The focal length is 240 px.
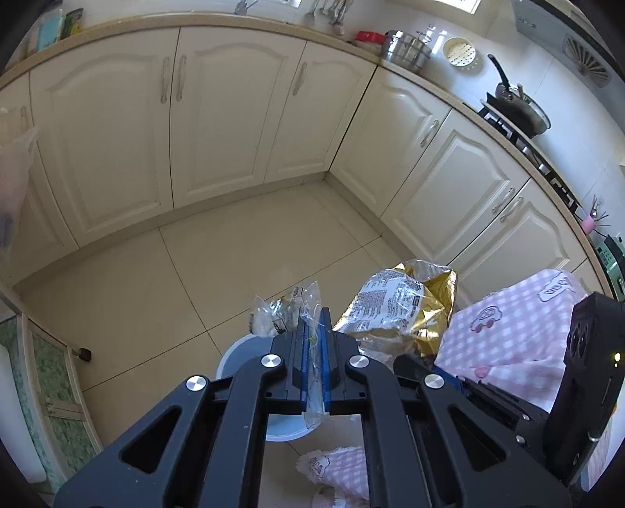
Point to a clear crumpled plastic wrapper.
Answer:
[285, 313]

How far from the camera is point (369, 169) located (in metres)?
1.12

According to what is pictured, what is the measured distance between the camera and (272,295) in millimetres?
838

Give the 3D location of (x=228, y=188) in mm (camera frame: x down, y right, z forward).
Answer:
(-275, -350, 941)

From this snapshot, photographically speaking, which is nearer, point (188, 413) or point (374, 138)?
point (188, 413)

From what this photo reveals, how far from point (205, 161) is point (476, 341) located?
0.92 m

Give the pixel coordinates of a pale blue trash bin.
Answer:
(242, 352)

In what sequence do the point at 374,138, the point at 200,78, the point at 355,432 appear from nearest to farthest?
the point at 200,78 → the point at 355,432 → the point at 374,138

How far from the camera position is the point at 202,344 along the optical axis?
650mm

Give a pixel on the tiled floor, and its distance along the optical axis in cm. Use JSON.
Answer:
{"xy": [156, 281], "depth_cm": 70.6}

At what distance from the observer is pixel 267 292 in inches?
33.03

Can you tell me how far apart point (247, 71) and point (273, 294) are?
0.76 m

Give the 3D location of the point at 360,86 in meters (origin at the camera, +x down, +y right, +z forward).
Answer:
(-0.761, 0.219, 0.891)

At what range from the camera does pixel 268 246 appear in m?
0.96

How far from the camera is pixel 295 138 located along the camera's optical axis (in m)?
0.95

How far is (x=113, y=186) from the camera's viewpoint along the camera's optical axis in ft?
1.79

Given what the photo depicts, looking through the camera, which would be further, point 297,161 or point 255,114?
point 297,161

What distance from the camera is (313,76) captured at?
2.352 ft

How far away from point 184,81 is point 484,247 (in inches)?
47.38

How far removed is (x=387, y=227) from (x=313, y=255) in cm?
43.5
